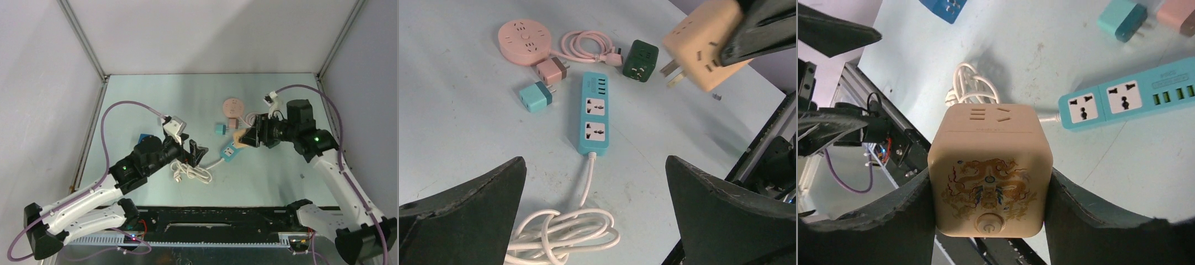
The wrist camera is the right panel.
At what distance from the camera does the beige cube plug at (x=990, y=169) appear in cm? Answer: 10.8 cm.
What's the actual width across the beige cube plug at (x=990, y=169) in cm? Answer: 5.4 cm.
